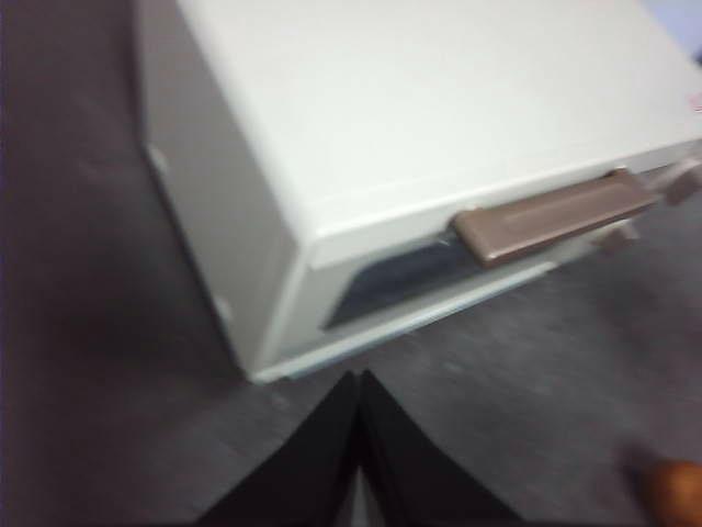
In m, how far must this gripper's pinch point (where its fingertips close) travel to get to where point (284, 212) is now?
0.088

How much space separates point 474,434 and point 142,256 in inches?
11.36

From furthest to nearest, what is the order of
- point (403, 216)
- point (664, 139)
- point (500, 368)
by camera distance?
point (500, 368)
point (664, 139)
point (403, 216)

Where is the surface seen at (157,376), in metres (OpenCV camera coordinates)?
(-0.134, 0.074, 0.332)

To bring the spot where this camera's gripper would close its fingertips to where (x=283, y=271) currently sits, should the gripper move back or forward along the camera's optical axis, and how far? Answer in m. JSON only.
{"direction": "forward", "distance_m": 0.086}

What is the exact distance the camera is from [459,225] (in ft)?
0.752

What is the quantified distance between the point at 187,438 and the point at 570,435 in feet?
1.011

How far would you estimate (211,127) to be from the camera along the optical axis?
0.231 meters

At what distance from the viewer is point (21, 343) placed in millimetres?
314

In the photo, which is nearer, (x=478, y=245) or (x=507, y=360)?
(x=478, y=245)

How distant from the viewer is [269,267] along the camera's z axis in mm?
223

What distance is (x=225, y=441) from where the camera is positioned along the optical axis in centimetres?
32.7

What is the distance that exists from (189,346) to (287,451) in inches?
11.27

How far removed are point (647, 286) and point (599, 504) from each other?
271 mm

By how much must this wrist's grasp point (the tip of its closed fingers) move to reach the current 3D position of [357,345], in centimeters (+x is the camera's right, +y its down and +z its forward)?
(-0.3, 3.3, 26.1)

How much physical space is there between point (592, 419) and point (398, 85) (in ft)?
1.156

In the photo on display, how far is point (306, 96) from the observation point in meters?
0.212

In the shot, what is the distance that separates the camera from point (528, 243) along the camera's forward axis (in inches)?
9.24

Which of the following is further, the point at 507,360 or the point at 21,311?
the point at 507,360

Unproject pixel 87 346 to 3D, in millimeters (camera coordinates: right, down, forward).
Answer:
(-177, 53, 326)

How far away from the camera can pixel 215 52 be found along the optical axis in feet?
0.683

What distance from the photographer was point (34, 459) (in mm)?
287

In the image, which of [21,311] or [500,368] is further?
[500,368]

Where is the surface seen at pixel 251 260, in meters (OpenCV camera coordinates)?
(-0.052, -0.002, 0.243)

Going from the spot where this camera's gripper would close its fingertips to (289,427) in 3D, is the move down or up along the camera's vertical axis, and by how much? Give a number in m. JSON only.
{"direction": "down", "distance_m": 0.084}

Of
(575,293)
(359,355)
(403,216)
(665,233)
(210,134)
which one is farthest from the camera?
(665,233)

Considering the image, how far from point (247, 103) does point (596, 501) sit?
0.396 m
